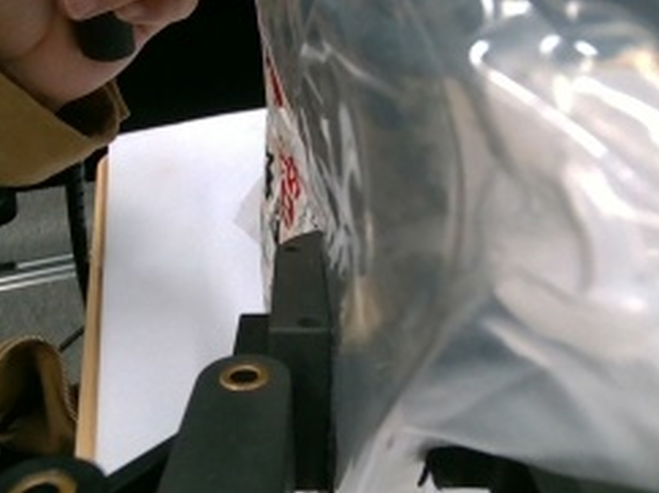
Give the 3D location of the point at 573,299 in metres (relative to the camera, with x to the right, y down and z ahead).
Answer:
(0.027, 0.006, 0.065)

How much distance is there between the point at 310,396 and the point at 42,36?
0.21 m

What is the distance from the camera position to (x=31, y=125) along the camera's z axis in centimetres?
25.6

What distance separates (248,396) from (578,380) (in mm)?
37

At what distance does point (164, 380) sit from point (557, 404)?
28.4 centimetres

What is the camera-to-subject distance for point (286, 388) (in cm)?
7.0

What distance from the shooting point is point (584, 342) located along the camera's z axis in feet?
0.21

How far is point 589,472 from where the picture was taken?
0.06 meters

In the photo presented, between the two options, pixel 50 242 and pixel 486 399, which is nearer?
pixel 486 399

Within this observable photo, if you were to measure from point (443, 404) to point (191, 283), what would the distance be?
0.32 m

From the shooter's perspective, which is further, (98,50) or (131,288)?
(131,288)

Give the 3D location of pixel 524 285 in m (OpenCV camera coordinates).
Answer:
(0.022, 0.004, 0.066)

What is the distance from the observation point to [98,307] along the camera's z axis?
373mm

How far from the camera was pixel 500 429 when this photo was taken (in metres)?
0.07

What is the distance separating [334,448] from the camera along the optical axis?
0.263ft

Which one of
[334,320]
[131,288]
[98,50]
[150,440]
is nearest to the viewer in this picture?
[334,320]

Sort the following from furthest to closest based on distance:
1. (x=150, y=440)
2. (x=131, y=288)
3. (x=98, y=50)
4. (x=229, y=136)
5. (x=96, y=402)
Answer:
(x=229, y=136) → (x=131, y=288) → (x=96, y=402) → (x=150, y=440) → (x=98, y=50)

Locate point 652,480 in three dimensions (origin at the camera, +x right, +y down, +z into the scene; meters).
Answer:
(0.033, 0.024, 0.062)

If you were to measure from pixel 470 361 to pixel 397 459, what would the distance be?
0.02 metres

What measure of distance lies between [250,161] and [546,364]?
42.8 cm

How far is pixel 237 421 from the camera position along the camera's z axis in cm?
6.5

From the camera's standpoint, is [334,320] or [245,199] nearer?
[334,320]

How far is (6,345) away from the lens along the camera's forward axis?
31.8cm
